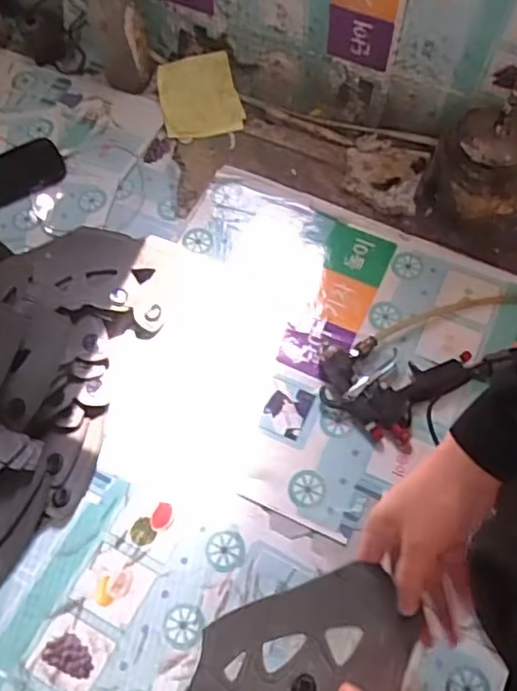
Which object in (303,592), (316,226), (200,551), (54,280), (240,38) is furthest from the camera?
(240,38)

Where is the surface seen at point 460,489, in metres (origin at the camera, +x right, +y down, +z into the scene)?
(0.152, 0.108, 0.450)

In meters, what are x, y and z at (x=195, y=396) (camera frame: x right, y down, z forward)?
(-0.072, 0.059, 0.710)

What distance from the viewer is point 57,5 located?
41.33 inches

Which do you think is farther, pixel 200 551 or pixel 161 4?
pixel 161 4

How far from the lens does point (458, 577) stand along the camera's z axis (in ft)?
1.652

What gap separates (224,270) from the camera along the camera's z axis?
2.587 feet

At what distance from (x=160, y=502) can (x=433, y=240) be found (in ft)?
1.567

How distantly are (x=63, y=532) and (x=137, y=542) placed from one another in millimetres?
78

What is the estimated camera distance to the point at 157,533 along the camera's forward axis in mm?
636

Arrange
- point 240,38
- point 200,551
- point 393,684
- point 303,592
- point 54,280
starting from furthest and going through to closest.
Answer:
point 240,38, point 54,280, point 200,551, point 303,592, point 393,684

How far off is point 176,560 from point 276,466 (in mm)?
141

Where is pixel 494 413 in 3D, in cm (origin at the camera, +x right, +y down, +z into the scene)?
(17.6, 5.1, 44.7)

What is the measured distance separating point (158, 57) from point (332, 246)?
43.7cm

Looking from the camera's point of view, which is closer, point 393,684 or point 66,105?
point 393,684

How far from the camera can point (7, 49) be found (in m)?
1.014

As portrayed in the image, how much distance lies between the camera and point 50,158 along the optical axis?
0.877 m

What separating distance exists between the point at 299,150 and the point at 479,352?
395 mm

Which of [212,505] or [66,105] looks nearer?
[212,505]

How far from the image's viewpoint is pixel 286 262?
791mm

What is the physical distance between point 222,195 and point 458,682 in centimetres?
62.9

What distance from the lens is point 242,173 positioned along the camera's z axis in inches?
33.65

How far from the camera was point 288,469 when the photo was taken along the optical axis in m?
0.659
